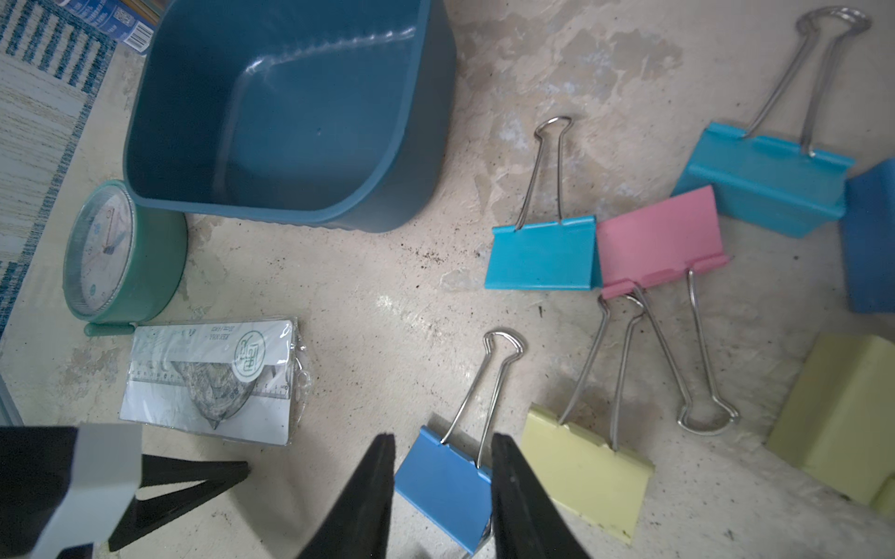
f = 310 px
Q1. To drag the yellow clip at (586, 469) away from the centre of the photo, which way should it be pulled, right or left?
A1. Right

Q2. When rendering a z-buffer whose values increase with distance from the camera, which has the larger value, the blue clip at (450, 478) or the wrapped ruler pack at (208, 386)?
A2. The wrapped ruler pack

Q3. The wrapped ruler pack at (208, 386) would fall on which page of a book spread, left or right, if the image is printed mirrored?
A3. Right

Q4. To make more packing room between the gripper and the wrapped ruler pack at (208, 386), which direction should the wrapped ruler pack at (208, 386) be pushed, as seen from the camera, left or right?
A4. Left

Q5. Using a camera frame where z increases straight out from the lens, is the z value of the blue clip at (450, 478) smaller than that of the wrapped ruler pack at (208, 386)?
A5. Yes

